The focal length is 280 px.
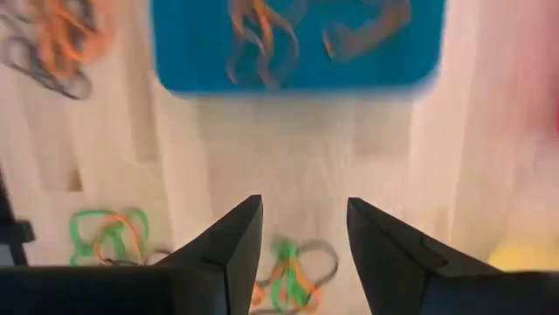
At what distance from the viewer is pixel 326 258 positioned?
0.291m

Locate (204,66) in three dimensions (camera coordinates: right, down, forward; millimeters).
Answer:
(-67, -81, 249)

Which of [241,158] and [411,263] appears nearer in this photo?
[411,263]

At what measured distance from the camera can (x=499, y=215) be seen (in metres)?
0.261

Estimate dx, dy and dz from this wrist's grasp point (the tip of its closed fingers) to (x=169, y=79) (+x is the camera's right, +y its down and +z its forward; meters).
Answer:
(-0.087, -0.074, 0.087)

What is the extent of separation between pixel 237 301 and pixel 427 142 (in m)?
0.236

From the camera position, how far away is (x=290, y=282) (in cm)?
30.3

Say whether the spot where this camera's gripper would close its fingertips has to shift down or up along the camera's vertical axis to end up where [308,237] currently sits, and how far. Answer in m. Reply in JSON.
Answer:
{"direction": "down", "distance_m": 0.061}

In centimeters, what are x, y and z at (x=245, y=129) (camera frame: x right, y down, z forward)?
(-3.2, -2.7, 26.4)

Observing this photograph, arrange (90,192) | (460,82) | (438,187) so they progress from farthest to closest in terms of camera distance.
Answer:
1. (90,192)
2. (438,187)
3. (460,82)

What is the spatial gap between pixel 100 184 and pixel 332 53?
0.868 ft

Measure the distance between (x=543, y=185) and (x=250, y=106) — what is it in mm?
272

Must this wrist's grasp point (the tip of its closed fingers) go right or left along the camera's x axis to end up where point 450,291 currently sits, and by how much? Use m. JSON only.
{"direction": "right", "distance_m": 0.021}

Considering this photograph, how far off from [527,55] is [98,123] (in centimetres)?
38.3

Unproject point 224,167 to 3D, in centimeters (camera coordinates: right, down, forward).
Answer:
(-5.5, 0.8, 27.6)

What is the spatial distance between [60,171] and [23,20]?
144 mm

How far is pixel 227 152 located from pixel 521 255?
29.6cm

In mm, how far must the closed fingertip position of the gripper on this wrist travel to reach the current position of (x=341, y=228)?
186

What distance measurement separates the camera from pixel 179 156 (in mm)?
277

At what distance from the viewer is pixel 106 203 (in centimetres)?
29.9

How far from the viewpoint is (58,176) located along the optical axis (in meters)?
0.296

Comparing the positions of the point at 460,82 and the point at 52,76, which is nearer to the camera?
the point at 460,82

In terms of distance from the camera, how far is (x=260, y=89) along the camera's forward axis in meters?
0.249

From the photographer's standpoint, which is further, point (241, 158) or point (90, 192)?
point (90, 192)

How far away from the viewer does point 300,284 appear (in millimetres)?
302

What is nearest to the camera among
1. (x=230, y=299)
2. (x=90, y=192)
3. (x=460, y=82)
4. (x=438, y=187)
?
(x=230, y=299)

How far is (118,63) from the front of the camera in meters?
0.259
